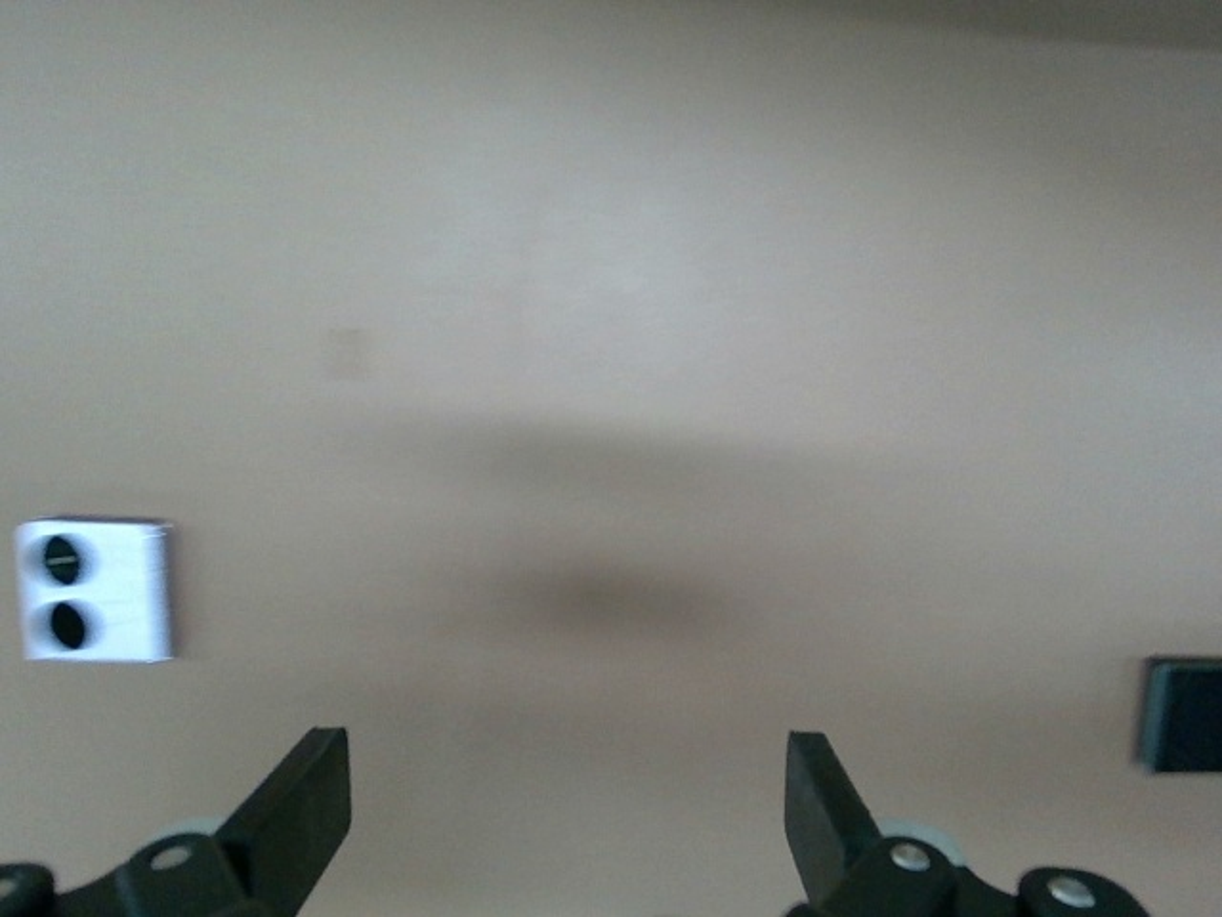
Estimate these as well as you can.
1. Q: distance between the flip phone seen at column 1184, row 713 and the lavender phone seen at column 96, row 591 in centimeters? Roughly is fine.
66 centimetres
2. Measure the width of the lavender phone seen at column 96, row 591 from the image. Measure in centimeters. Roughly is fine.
8 centimetres
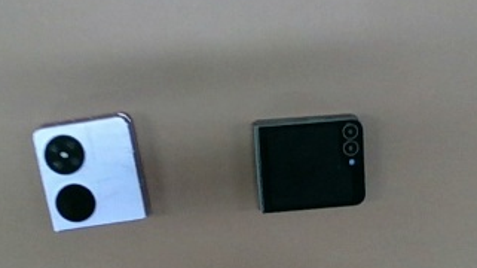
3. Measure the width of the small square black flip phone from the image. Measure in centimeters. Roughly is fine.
8 centimetres
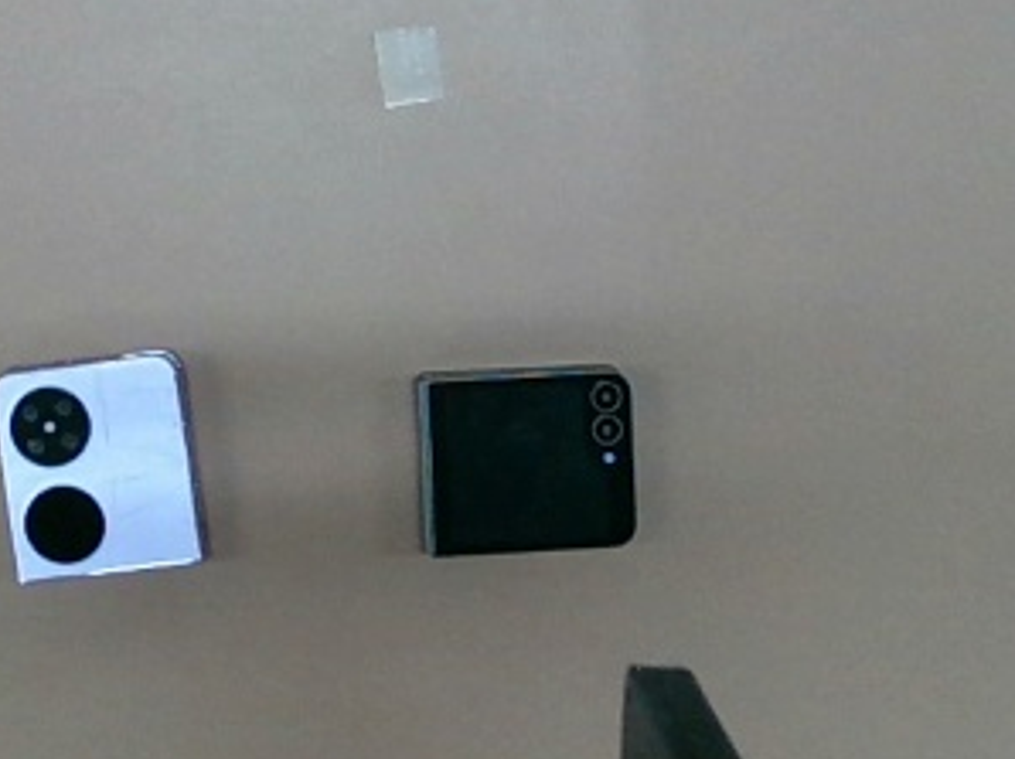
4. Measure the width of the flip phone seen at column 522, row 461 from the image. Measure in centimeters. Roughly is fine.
8 centimetres
